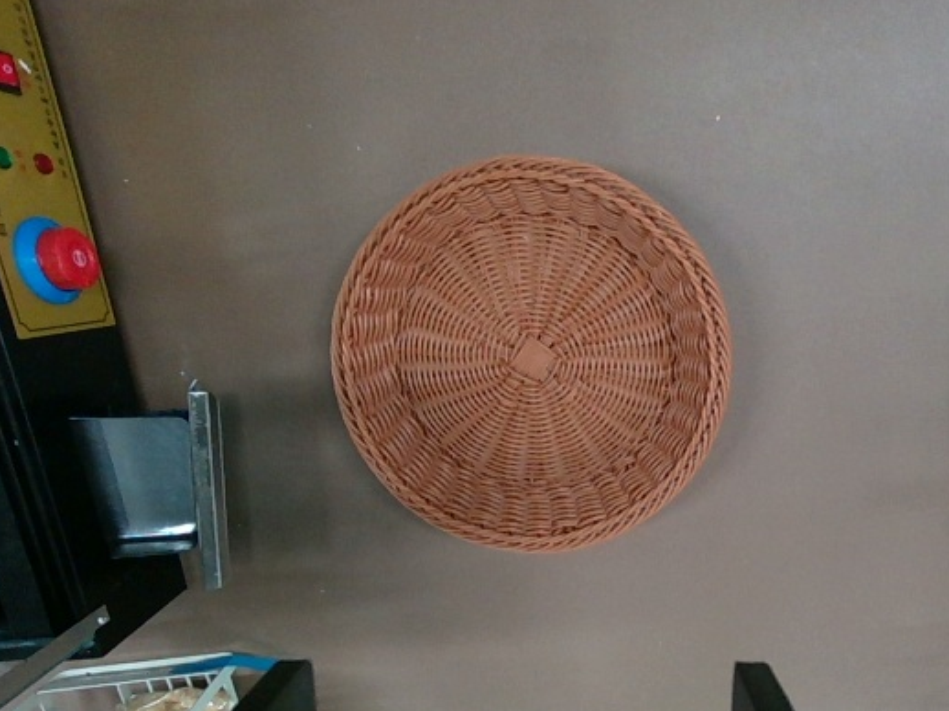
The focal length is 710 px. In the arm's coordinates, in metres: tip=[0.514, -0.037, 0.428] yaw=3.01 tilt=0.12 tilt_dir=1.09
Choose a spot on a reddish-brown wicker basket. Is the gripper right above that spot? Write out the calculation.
Reddish-brown wicker basket: pixel (534, 343)
Going straight down, the gripper lands at: (584, 369)
Offset right in the image ≈ -0.039 m
Offset up in the image ≈ 0.020 m
Image right, in the arm's axes = (cos(yaw), sin(yaw)) = (cos(3.01), sin(3.01)) = (-0.991, 0.131)
Image up, in the arm's axes = (-sin(yaw), cos(yaw)) = (-0.131, -0.991)
Move = offset right × image right + offset up × image up = -0.039 × (-0.991, 0.131) + 0.020 × (-0.131, -0.991) = (0.036, -0.025) m
Target = tip + move = (0.514, -0.037) + (0.036, -0.025) = (0.550, -0.062) m
Distance to move = √(0.036² + (-0.025)²) = 0.044 m
Lined up (within 0.02 m)? 0.044 ≥ 0.02, so no
